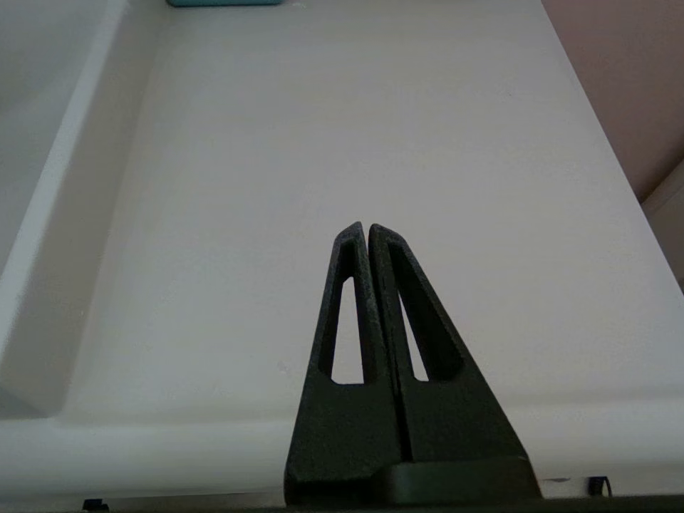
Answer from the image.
Is point (201, 395) nearer the camera than point (237, 162), or is it the reverse?
Answer: Point (201, 395).
Tell me the distance between the camera and point (493, 358).
Answer: ~27.0 cm.
Depth of point (135, 444) from the viewer?
Answer: ~24.1 cm.
Find the depth of point (566, 174).
Answer: ~34.5 cm.
Depth comparison between point (527, 319) and point (659, 218): which is farther?
Answer: Point (659, 218).
dist point (201, 395) to point (237, 162)?
Answer: ~17.7 cm.
